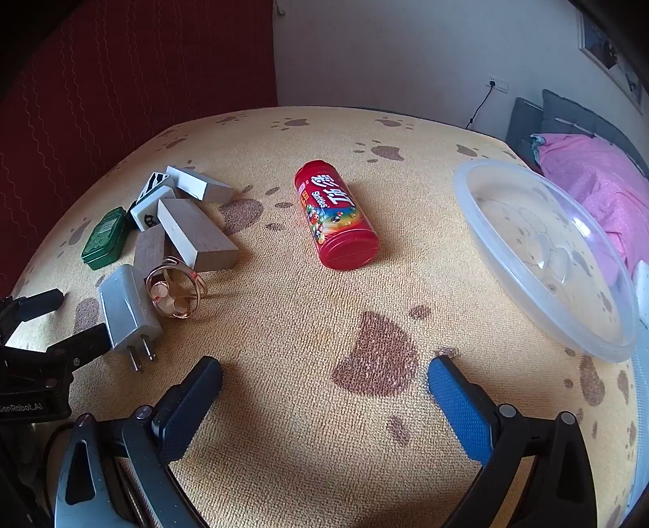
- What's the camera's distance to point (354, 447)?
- 88 millimeters
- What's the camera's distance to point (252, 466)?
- 81 millimeters
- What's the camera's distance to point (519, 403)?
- 91 millimeters
